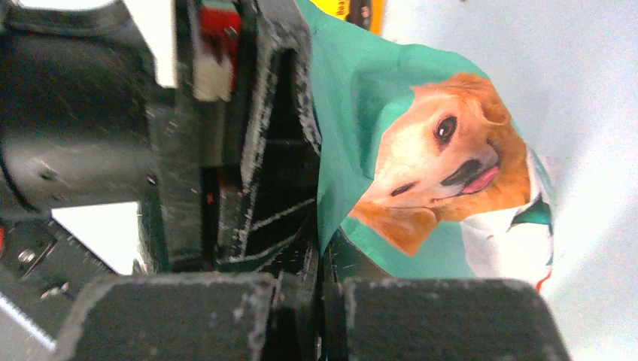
From the lens, the spot at pixel <564, 265> is about 15.8 inches away.
Between the spot at pixel <14, 171> and the spot at pixel <463, 122>, the lens is nearest to the spot at pixel <14, 171>.
The vector from the spot at pixel <172, 141> to the spot at pixel <115, 271> has a length of 17.0 inches.
The estimated depth of the spot at pixel <584, 289> from the camera is 15.8 inches.
